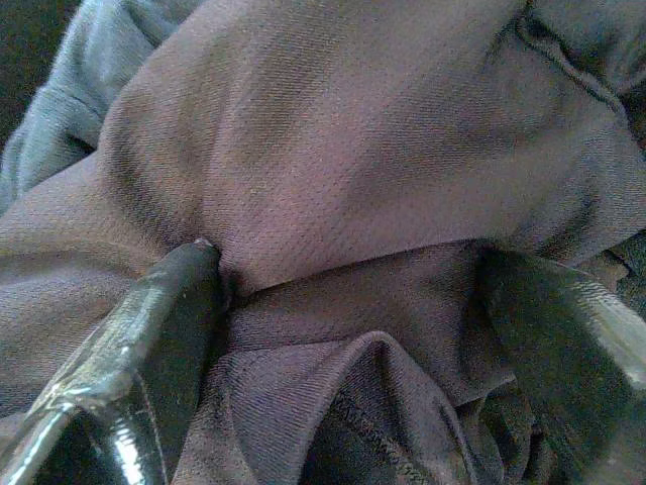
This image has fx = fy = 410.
Tell me the distance from the viewpoint to the spot at column 603, row 229.
The camera is 9.5 cm from the spot at column 603, row 229.

Is distance camera to the spot at column 234, row 89 smaller than 21 cm?
Yes.

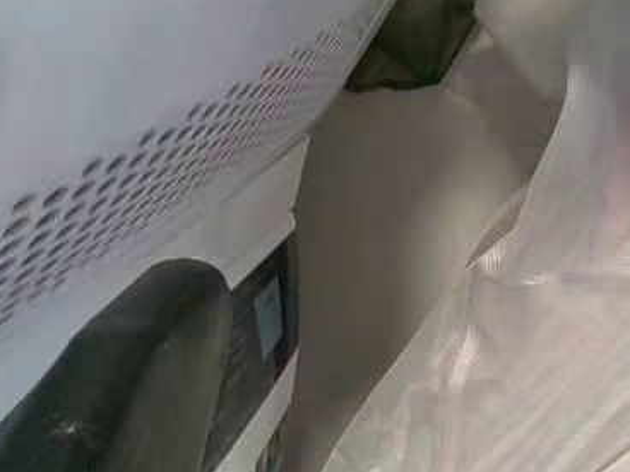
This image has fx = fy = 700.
Tell me the distance from the viewpoint to the spot at column 581, row 389.
The camera is 33.5 cm from the spot at column 581, row 389.

Is distance camera to the spot at column 612, row 370 smaller than 41 cm?
Yes.

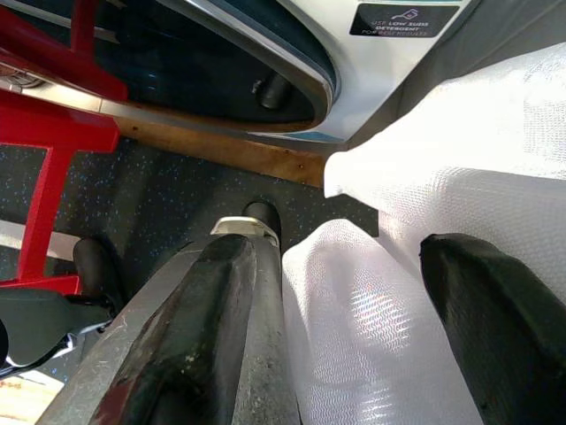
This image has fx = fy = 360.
Tell me the distance from the viewpoint to the spot at column 362, row 91.
The camera is 33.3 cm from the spot at column 362, row 91.

Is distance camera to the spot at column 242, row 211 smaller than 30 cm?
No.

